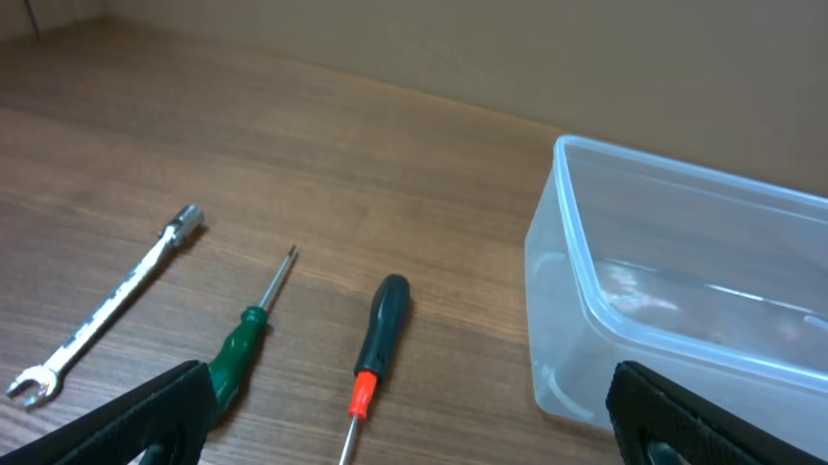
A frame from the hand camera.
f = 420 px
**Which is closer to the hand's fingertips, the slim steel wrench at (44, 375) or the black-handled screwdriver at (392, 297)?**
the black-handled screwdriver

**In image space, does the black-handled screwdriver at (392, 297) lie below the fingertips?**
no

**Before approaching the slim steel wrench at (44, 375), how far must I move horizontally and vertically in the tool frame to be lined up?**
left 0.182 m; down 0.081 m

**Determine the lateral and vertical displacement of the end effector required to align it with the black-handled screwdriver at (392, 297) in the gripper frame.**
left 0.014 m; down 0.083 m

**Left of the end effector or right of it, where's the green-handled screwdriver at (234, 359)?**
left

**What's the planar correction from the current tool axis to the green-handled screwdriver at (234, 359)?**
left 0.095 m; down 0.087 m

